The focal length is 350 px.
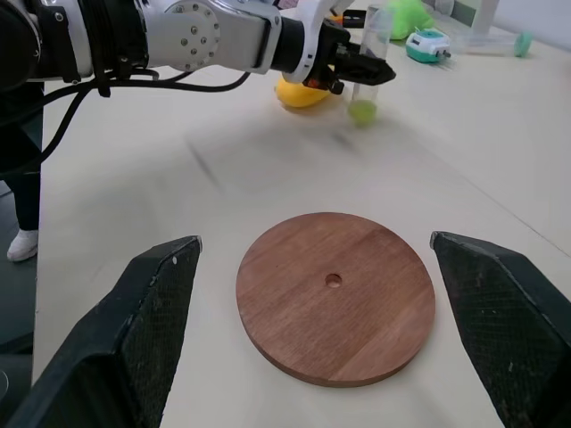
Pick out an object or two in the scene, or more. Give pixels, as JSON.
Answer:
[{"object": "yellow toy", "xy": [302, 92]}]

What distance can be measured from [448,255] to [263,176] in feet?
0.907

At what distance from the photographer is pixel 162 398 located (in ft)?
0.238

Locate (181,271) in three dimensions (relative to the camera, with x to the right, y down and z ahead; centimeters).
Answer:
(-2.5, 1.4, 8.4)

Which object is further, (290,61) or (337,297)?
(290,61)

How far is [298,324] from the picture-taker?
0.758 ft

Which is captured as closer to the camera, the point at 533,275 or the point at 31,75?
the point at 533,275

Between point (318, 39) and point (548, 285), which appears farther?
point (318, 39)

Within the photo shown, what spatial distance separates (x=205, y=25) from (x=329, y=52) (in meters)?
0.130

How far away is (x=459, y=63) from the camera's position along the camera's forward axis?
0.561 metres

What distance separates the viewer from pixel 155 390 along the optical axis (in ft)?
0.225

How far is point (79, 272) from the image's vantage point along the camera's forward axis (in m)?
0.279

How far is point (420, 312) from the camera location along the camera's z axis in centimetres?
23.6

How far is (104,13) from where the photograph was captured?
0.794ft

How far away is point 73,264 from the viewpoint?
0.285 meters

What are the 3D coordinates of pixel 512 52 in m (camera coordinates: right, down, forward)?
(0.380, -0.270, 0.579)

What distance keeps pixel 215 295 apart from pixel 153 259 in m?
0.190

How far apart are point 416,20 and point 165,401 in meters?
0.718
